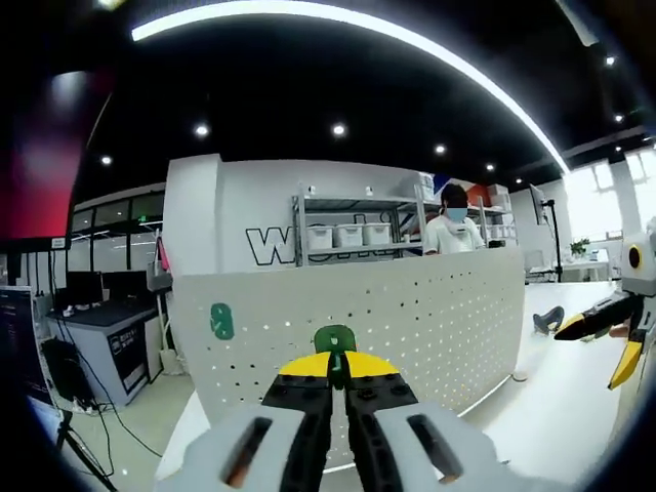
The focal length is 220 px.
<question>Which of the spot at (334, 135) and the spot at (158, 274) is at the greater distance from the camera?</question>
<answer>The spot at (334, 135), by depth.</answer>
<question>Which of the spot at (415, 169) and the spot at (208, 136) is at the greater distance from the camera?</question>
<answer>The spot at (415, 169), by depth.</answer>
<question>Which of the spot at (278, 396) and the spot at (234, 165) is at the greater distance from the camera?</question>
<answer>The spot at (234, 165), by depth.</answer>
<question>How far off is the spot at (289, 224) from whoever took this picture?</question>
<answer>It's 2.69m away.</answer>
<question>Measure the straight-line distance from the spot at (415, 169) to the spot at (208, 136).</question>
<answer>Just about 3.38m.</answer>
